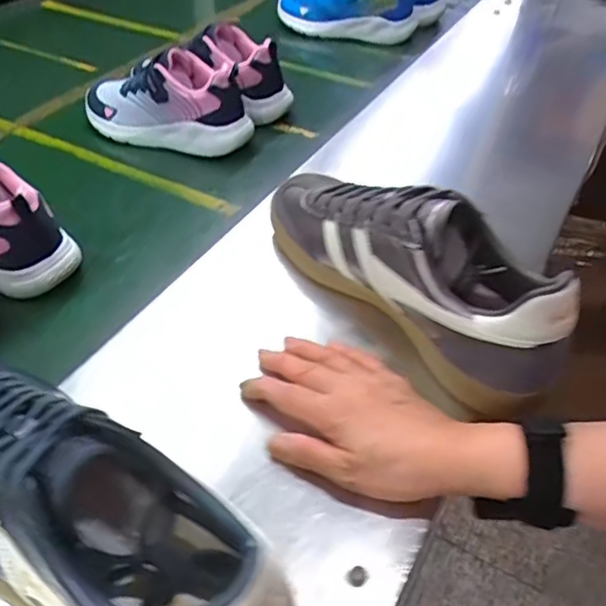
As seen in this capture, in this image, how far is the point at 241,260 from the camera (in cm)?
59.7

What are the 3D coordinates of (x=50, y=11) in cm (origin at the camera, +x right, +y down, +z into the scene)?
(-46.8, -53.9, 109.3)

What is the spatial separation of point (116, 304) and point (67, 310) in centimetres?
4.4

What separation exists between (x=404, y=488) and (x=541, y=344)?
11.8 cm

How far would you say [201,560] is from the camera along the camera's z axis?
0.295 meters

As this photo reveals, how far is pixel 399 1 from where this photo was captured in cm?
94.2

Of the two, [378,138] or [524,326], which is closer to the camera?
[524,326]

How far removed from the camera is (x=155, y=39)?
94.3 centimetres

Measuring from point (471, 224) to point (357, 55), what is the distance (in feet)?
2.054

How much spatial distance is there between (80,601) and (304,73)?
0.775 m

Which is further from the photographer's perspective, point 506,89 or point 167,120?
point 506,89

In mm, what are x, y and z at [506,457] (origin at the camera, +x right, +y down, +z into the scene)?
(113, 85, 326)

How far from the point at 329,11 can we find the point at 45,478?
0.932 meters

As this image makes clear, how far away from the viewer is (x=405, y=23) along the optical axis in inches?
37.92

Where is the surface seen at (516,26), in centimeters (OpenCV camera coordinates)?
(39.2, -50.8, 108.7)

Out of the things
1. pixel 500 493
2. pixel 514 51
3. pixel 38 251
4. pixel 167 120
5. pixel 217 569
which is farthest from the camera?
pixel 514 51

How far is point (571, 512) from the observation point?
320 mm

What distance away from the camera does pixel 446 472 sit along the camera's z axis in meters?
0.335

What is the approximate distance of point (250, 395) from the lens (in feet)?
1.325

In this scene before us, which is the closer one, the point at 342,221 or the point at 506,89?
the point at 342,221

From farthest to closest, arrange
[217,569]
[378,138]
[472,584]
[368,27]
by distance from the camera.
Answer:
[378,138]
[472,584]
[368,27]
[217,569]

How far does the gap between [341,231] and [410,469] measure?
0.628 ft

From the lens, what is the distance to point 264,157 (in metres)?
0.752
